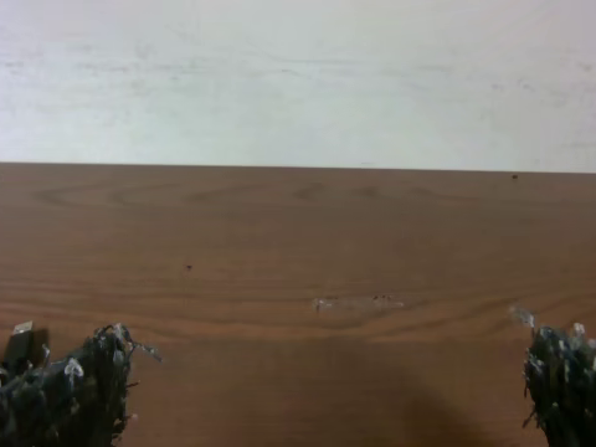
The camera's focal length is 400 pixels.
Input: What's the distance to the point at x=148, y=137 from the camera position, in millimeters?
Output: 598 mm from the camera.
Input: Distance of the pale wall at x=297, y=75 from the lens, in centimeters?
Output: It's about 55.1 cm away.
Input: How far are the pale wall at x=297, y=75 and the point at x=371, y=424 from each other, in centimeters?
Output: Close to 44.6 cm.
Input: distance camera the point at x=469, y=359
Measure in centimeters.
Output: Looks like 30.6 cm.
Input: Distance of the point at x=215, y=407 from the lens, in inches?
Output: The depth is 10.7 in.
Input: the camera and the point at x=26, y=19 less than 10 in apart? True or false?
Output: False.
